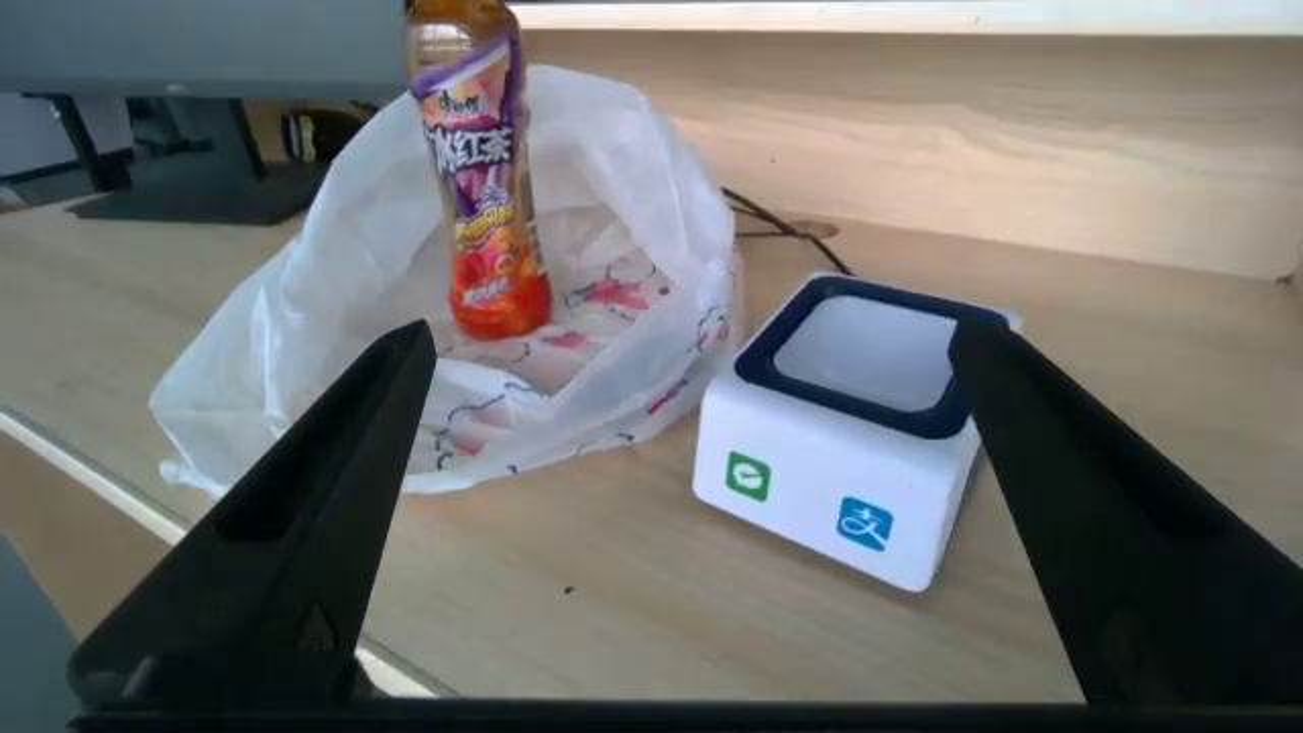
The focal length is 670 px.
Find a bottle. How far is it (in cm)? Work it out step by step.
Pixel: (475, 174)
Edges: (435, 172), (526, 162)
Apparent size = √((526 − 435)² + (172 − 162)²) = 92 px
Physical size ≈ 5.1 cm
Depth = focal length × physical size / apparent size = 670 × 5.1 / 92 = 37.1 cm
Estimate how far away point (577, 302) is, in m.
0.454
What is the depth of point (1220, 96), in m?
0.415
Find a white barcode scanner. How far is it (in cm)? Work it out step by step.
Pixel: (856, 459)
Edges: (720, 373), (977, 459)
Apparent size = √((977 − 720)² + (459 − 373)²) = 271 px
Physical size ≈ 9.8 cm
Depth = focal length × physical size / apparent size = 670 × 9.8 / 271 = 24.2 cm
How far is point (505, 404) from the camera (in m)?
0.339
